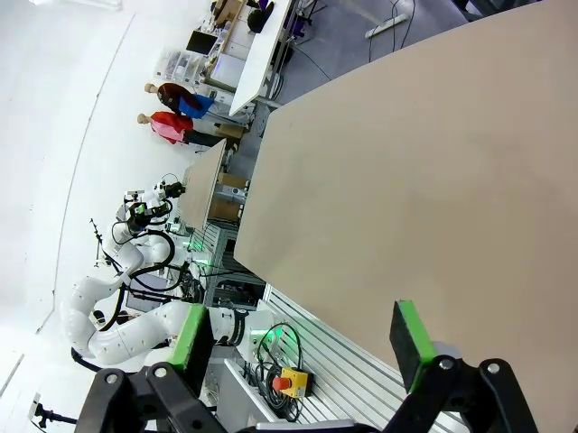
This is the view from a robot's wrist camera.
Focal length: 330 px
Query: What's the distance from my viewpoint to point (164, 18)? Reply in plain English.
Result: From the lens, point (164, 18) is about 400.7 centimeters away.
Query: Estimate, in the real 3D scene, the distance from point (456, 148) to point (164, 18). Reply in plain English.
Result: Going straight from point (456, 148) to point (164, 18) covers 507.2 centimeters.
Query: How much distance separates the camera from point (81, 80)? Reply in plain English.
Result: The distance between the lens and point (81, 80) is 360.0 centimeters.
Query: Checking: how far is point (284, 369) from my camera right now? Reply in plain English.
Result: The distance from the camera to point (284, 369) is 87.0 centimeters.
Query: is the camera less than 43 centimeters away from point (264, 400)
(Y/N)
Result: N
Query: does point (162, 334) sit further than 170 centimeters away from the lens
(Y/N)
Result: N
